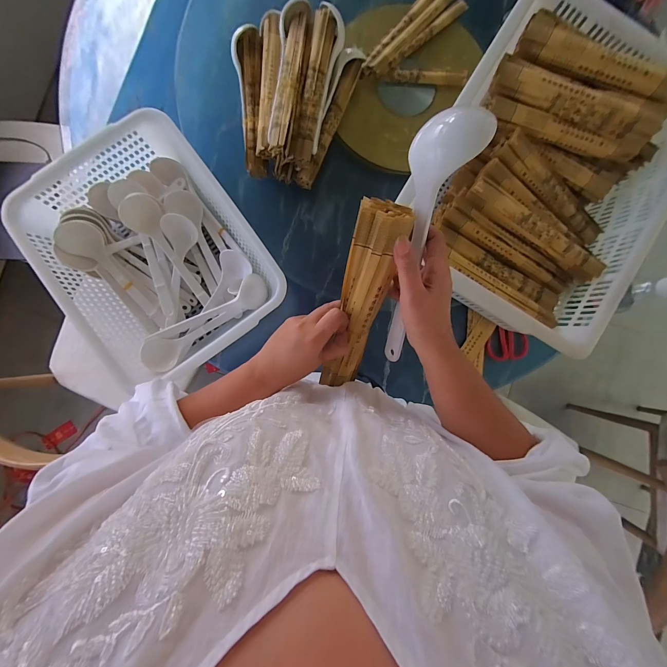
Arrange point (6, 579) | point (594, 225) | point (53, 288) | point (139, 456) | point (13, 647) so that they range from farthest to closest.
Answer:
1. point (594, 225)
2. point (53, 288)
3. point (139, 456)
4. point (6, 579)
5. point (13, 647)

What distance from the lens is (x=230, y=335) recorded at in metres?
0.543

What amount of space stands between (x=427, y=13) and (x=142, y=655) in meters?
1.027

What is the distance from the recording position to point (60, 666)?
0.134m

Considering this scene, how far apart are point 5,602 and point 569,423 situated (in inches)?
72.94

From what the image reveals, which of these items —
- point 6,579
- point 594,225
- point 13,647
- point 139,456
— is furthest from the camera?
point 594,225

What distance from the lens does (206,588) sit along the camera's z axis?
0.159m

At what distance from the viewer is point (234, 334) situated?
543 millimetres

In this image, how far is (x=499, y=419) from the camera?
0.319 m

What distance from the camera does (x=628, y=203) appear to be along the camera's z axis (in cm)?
59.1

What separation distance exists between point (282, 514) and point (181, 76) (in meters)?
0.850

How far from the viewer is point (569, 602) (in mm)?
179

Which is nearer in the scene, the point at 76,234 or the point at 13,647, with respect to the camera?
the point at 13,647

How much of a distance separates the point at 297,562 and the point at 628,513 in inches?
84.08

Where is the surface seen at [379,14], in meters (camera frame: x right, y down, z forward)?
(0.101, -0.699, 0.659)

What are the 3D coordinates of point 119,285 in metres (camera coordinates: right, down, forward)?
(-0.421, -0.094, 0.591)

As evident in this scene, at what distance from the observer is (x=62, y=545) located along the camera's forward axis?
18.9 cm

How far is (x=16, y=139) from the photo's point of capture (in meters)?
1.032

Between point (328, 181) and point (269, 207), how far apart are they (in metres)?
0.144

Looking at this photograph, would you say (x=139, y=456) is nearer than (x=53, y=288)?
Yes

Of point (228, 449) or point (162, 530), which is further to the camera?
point (228, 449)

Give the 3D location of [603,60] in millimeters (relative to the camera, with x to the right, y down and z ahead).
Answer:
(437, -442, 487)

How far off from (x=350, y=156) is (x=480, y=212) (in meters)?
0.308
